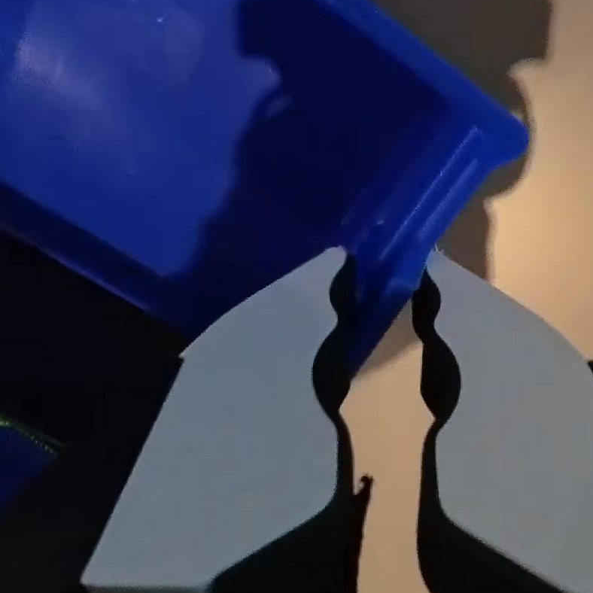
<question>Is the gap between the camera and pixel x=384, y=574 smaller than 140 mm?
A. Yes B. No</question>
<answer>B. No</answer>
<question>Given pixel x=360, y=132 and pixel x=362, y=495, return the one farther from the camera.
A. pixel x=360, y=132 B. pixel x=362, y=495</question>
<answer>B. pixel x=362, y=495</answer>
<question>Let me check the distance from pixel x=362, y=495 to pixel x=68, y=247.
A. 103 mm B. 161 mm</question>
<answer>B. 161 mm</answer>
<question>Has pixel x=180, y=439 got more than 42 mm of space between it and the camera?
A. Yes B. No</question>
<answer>A. Yes</answer>
